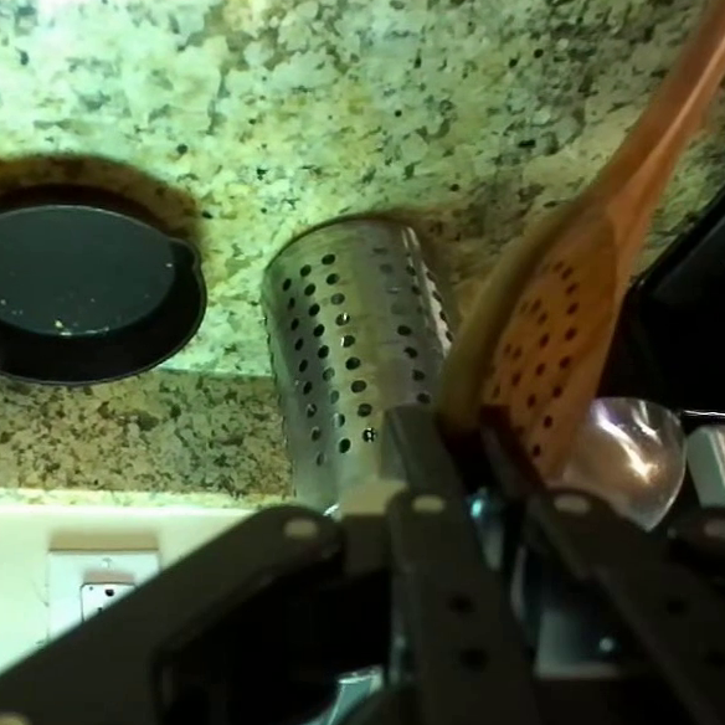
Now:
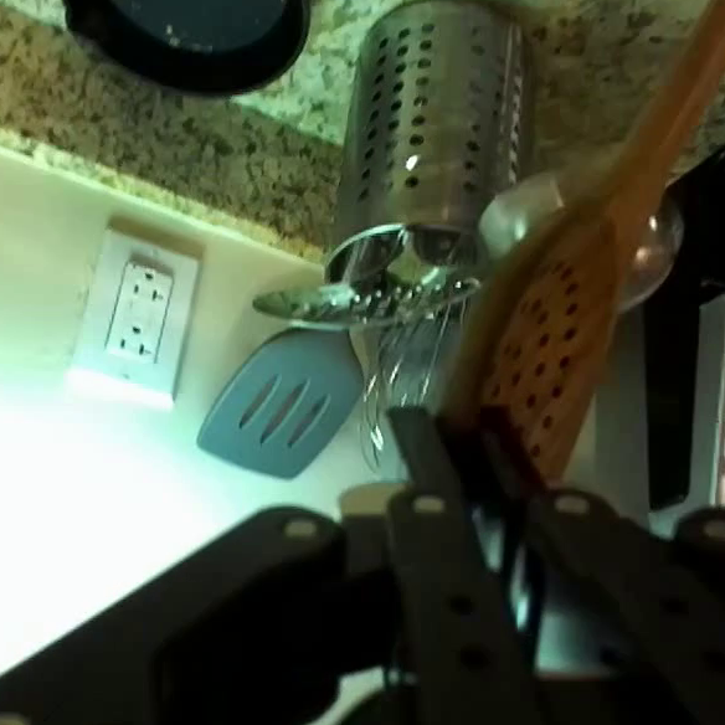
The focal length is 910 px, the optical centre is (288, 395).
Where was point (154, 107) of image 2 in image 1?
[63, 403]
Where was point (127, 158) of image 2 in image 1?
[50, 470]
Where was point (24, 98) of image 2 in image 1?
out of view
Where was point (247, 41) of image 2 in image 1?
[144, 313]
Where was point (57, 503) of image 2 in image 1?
out of view
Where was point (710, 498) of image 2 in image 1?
out of view
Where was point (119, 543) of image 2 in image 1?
out of view
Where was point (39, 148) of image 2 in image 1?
out of view
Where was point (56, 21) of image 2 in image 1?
out of view
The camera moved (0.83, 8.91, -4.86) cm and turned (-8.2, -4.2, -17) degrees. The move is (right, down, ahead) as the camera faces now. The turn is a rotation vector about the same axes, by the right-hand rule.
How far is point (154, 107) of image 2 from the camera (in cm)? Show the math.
In image 1: (63, 403)
Lens distortion: small
With the camera's turn undone = (63, 403) rotated by (8.2, 4.2, 17) degrees = (156, 218)
Disparity in y = 218 − 107 = 111 px
Pixels from centre = 218 − 395 = -177 px
Depth = (focal length × move down − pixels from centre × move ahead) / disparity = (910 × 8.91 − (-177) × (-4.86)) / 111 = (8108.1 − 860.22) / 111 = 7247.88 / 111 = 65.3 cm
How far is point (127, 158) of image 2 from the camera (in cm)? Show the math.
In image 1: (50, 470)
Lens distortion: small
With the camera's turn undone = (50, 470) rotated by (8.2, 4.2, 17) degrees = (126, 279)
Disparity in y = 279 − 158 = 121 px
Pixels from centre = 279 − 395 = -116 px
Depth = (focal length × move down − pixels from centre × move ahead) / disparity = (910 × 8.91 − (-116) × (-4.86)) / 121 = (8108.1 − 563.76) / 121 = 7544.34 / 121 = 62.3 cm
